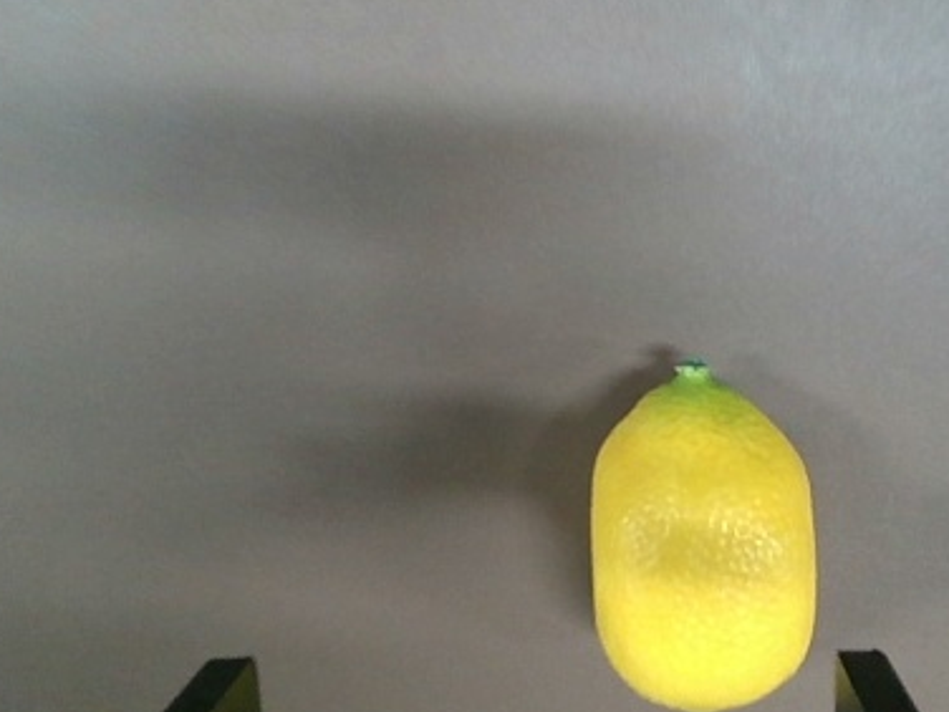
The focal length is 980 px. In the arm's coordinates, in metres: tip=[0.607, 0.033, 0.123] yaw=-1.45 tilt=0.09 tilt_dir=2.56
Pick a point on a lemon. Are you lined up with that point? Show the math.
Lemon: at (700, 488)
Where the gripper would land: (586, 489)
Gap right in the image: about 0.028 m
Gap up in the image: about 0.005 m
Image right, in the arm's axes = (cos(yaw), sin(yaw)) = (cos(-1.45), sin(-1.45)) = (0.121, -0.993)
Image up, in the arm's axes = (-sin(yaw), cos(yaw)) = (0.993, 0.121)
Move = gap right * image right + gap up * image up = 0.028 * (0.121, -0.993) + 0.005 * (0.993, 0.121) = (0.008, -0.027) m
Goal = tip + move = (0.607, 0.033) + (0.008, -0.027) = (0.615, 0.006) m
Distance to move = sqrt(0.008^2 + (-0.027)^2) = 0.028 m
Lined up (within 0.02 m)? 0.028 >= 0.02, so no
